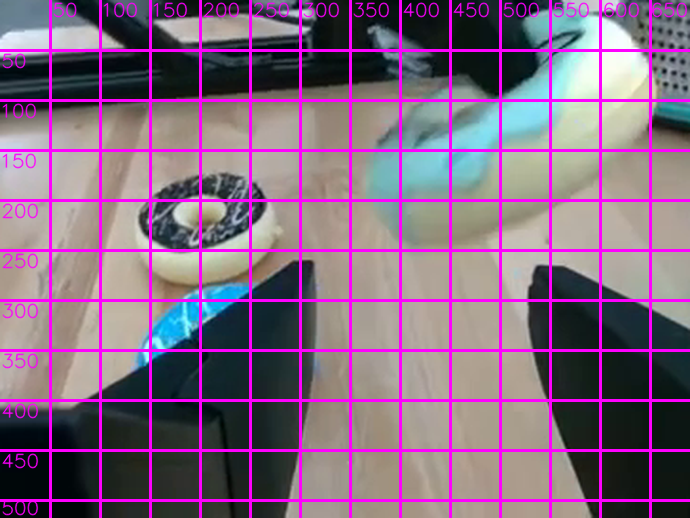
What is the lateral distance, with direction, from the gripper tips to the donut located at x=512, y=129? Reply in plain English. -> Approximately 27 millimetres to the right.
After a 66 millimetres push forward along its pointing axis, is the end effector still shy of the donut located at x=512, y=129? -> No.
